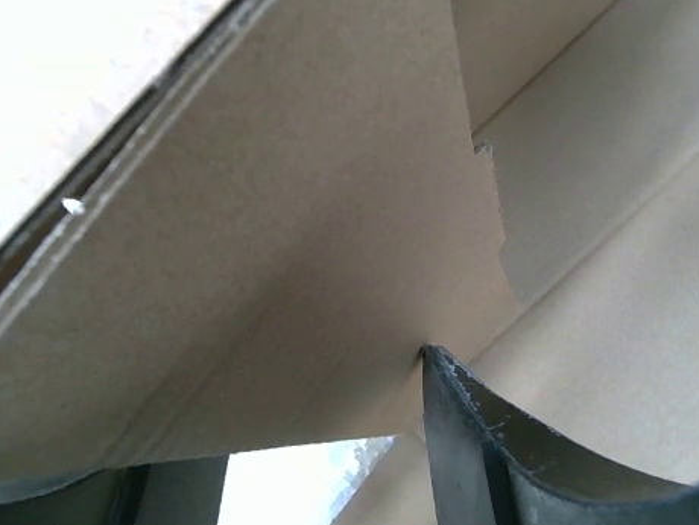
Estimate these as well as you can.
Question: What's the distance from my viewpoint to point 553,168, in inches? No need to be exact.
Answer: 8 inches.

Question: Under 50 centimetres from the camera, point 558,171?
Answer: Yes.

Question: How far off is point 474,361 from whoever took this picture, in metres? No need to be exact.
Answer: 0.21 metres.

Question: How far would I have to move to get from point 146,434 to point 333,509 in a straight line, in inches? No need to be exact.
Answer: 6 inches.

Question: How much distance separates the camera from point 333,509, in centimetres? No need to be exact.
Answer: 21 centimetres.

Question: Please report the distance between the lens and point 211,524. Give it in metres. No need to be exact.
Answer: 0.12 metres.

